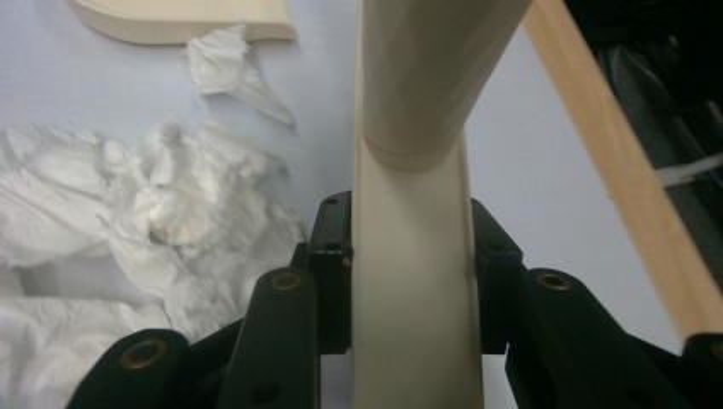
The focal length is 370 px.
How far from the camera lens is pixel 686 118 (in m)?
1.468

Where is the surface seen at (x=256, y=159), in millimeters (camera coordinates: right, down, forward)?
(-48, -21, 170)

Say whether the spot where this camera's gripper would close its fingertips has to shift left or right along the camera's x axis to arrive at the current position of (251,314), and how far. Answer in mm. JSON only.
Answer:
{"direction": "left", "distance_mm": 28}

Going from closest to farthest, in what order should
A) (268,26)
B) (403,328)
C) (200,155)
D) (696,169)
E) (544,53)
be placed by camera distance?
(403,328) → (200,155) → (268,26) → (544,53) → (696,169)

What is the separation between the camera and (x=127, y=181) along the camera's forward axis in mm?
132

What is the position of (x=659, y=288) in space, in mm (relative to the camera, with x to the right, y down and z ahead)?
(215, 60, 264)

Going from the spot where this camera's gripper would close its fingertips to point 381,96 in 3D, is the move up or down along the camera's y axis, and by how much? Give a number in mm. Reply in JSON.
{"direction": "up", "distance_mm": 29}

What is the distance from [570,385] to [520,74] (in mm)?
250

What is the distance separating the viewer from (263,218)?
0.160 m

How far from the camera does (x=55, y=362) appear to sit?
0.366ft

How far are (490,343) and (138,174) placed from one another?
12.9 centimetres

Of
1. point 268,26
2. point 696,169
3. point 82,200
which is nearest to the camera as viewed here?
point 82,200

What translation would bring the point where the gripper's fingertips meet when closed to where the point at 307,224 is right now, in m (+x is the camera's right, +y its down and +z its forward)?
(-0.033, 0.000, 0.057)

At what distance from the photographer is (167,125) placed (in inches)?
6.42

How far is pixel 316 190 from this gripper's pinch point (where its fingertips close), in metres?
0.073

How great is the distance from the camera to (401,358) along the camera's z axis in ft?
0.248

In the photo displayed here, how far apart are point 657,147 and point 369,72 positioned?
1732mm

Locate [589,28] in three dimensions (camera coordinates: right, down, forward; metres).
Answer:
(0.830, -0.644, 1.332)

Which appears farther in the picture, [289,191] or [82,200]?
[289,191]

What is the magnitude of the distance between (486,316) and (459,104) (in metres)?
0.045

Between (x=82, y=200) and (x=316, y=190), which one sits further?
(x=316, y=190)

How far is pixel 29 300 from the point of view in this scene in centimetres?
11.8

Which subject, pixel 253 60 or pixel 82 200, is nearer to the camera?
pixel 82 200

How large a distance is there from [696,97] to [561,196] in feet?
4.873

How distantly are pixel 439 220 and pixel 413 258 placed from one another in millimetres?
11

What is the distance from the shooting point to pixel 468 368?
0.075 m

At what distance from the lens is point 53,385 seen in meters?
0.110
